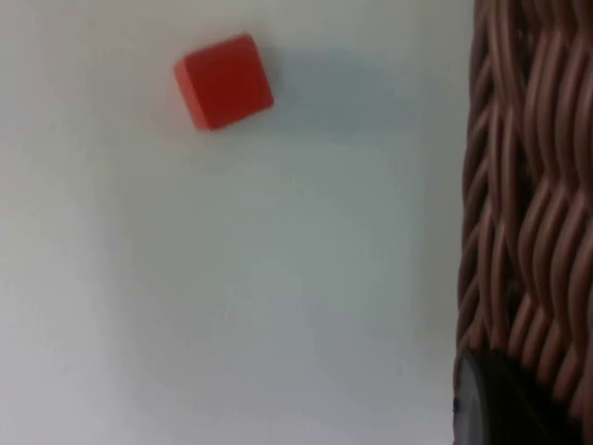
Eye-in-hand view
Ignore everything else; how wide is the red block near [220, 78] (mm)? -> 34 millimeters
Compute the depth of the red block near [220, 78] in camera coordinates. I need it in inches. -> 8.7 inches
